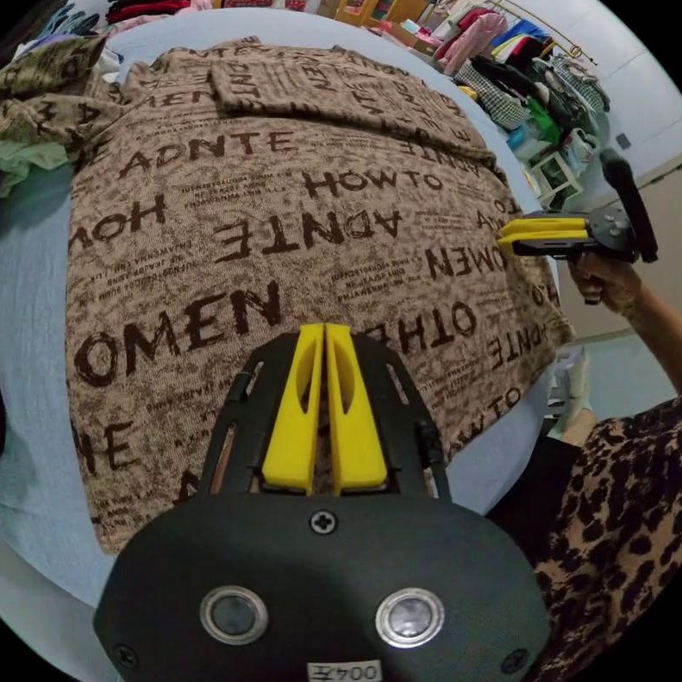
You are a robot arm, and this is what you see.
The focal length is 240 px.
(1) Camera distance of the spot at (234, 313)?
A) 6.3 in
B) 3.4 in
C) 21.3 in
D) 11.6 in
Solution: A
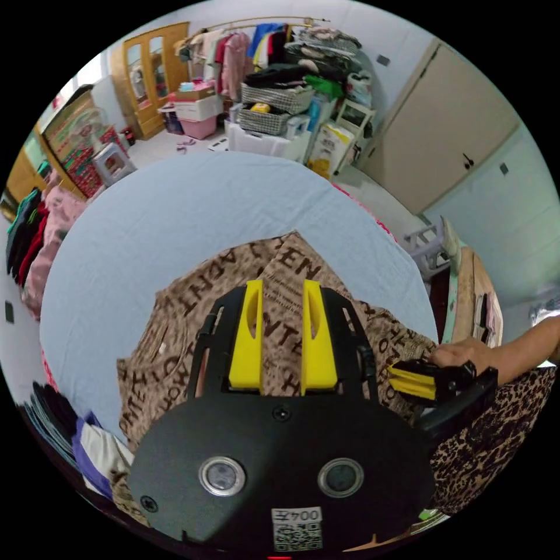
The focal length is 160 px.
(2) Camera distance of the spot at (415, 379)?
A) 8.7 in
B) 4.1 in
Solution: A
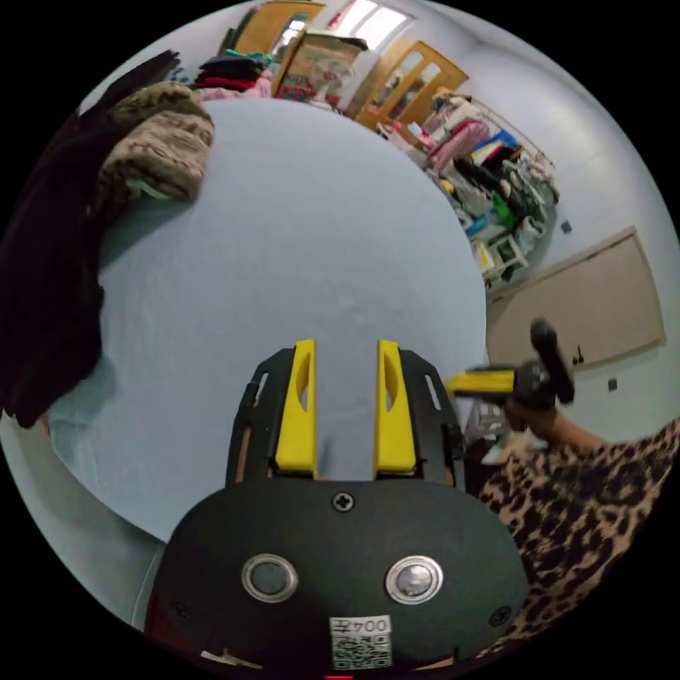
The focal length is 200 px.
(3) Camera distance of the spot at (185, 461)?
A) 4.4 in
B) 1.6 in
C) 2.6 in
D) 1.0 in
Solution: A
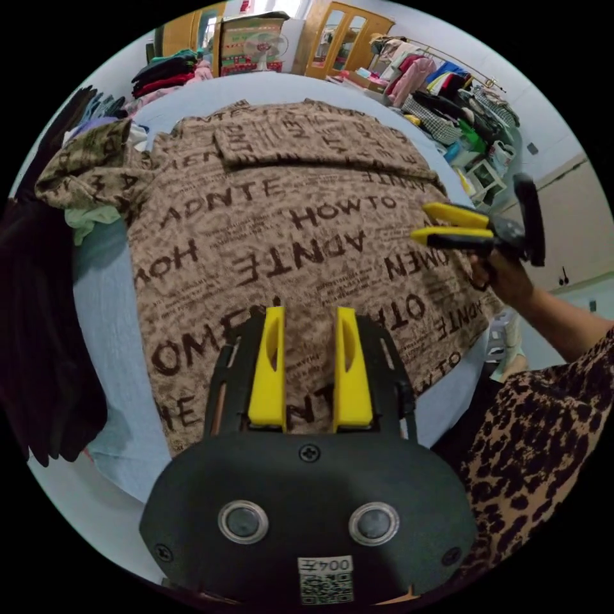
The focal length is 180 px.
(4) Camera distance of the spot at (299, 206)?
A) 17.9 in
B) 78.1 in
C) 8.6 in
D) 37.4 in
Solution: C
